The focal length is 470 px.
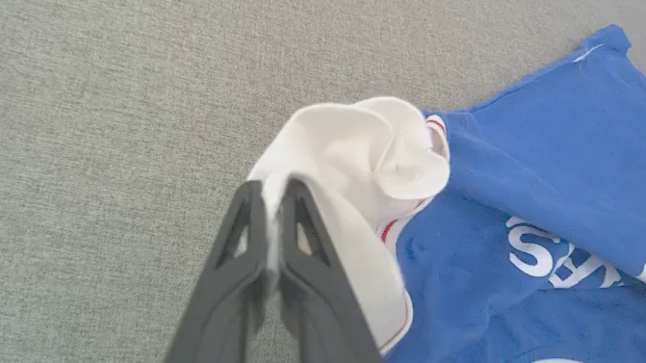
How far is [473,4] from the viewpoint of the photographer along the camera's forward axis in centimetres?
33.8

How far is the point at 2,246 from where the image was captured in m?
0.168

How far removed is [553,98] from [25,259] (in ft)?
1.023

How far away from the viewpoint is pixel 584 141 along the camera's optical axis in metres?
0.314

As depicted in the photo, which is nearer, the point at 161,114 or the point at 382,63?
the point at 161,114

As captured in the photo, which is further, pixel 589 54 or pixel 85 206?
pixel 589 54

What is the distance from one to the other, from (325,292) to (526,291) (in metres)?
0.207

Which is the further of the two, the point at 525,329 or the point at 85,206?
the point at 525,329

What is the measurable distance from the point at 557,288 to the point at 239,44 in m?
0.208

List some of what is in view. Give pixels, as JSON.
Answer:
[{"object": "white sleeve", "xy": [350, 148]}]

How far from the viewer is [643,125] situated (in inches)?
13.75

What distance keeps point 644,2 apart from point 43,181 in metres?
0.547

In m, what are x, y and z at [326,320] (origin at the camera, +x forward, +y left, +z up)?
(0.071, 0.000, -0.020)

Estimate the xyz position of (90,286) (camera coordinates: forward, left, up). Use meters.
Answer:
(0.177, 0.087, -0.040)

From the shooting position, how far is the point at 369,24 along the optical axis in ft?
0.923

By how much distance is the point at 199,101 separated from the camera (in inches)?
8.46

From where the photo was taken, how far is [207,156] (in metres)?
0.208

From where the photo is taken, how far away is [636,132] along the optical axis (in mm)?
343
